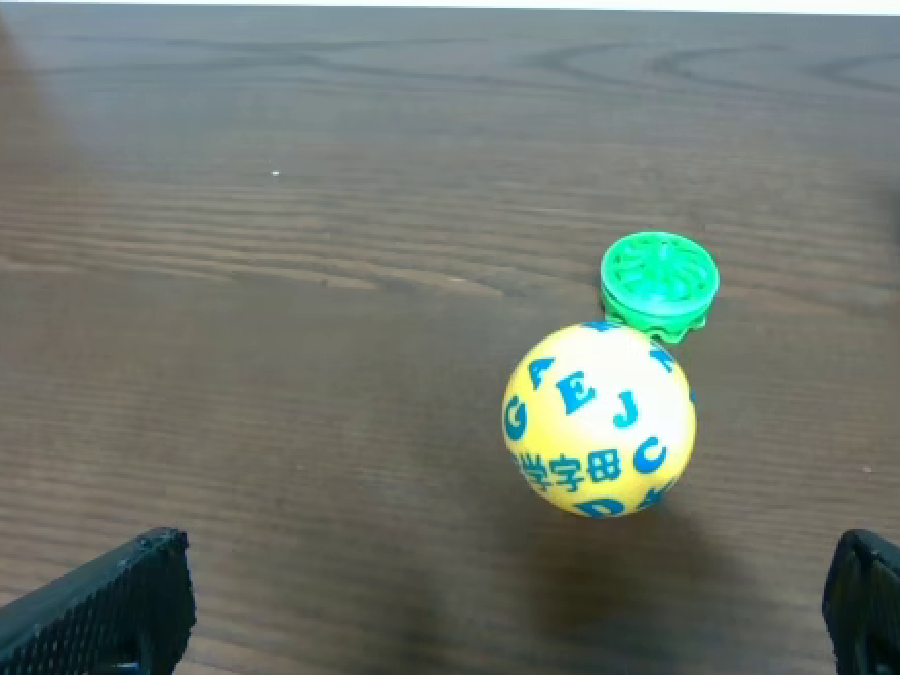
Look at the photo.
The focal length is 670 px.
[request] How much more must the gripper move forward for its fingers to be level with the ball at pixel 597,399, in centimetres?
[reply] 10.0
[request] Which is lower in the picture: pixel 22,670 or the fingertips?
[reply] pixel 22,670
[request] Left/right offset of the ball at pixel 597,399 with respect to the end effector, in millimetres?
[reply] right by 30
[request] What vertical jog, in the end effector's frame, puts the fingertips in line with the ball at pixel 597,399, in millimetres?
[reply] down by 34
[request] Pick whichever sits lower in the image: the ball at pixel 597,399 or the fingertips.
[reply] the fingertips
